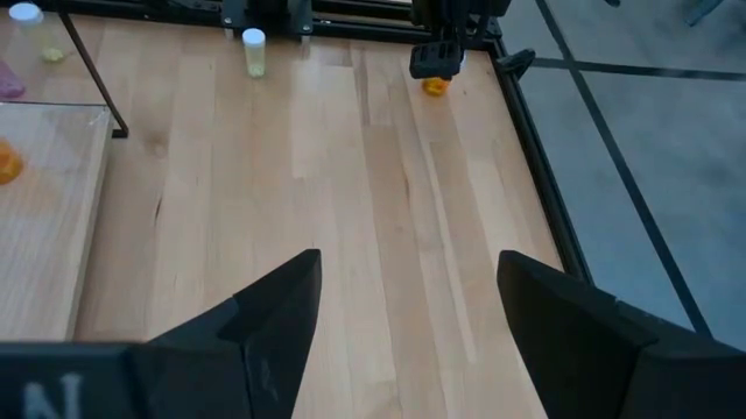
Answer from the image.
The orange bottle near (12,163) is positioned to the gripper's left.
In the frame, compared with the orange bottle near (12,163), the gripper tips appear lower.
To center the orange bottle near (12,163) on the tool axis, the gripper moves 0.340 m to the left and 0.027 m down.
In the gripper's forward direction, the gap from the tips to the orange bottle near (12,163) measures 0.234 m.
